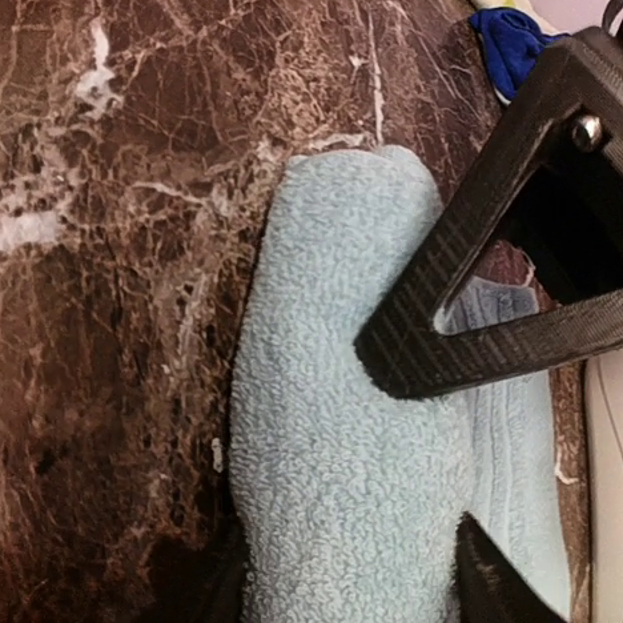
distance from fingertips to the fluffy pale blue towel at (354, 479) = 25 mm.
